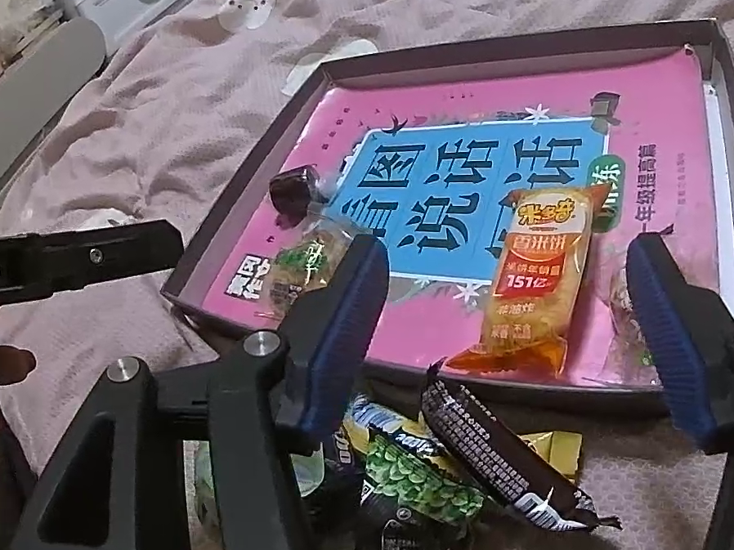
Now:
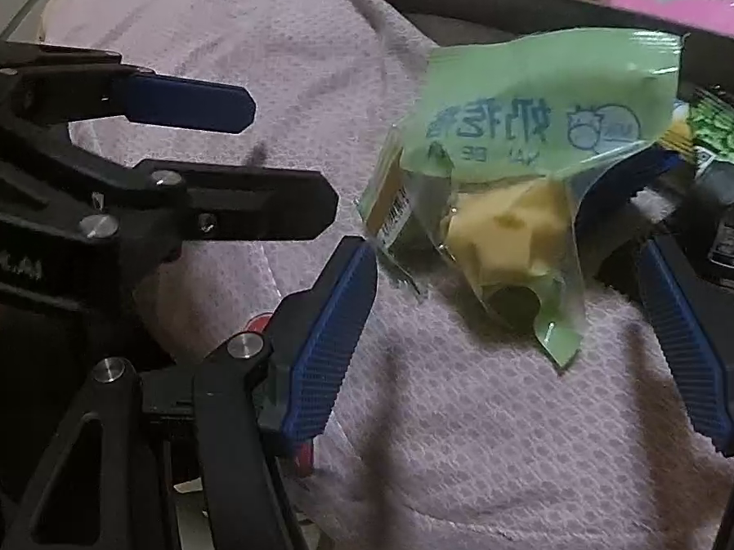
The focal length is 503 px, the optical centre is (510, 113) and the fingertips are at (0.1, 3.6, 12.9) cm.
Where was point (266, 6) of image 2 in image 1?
[116, 324]
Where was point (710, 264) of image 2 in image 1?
out of view
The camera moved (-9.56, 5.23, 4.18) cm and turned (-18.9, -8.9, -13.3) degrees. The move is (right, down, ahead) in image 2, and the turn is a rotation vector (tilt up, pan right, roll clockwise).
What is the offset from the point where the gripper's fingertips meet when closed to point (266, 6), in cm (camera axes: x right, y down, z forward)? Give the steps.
Same point in image 1: (116, 324)
Lens distortion: too large to triangulate
Estimated depth ≈ 25.9 cm
Right of the camera ≈ -14.0 cm
Down from the camera ≈ -6.2 cm
Offset = (right, down, depth) − fingertips = (-14.0, -6.2, 25.9) − (0.1, 3.6, 12.9) = (-14.1, -9.8, 13.0) cm
Between the fingers? no
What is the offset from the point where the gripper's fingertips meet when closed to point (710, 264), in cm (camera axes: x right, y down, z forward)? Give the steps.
Same point in image 1: out of view, so can't triangulate
Estimated depth ≈ 11.3 cm
Right of the camera ≈ 4.9 cm
Down from the camera ≈ 3.7 cm
Offset = (right, down, depth) − fingertips = (4.9, 3.7, 11.3) − (0.1, 3.6, 12.9) = (4.8, 0.1, -1.6) cm
Between the fingers? maybe
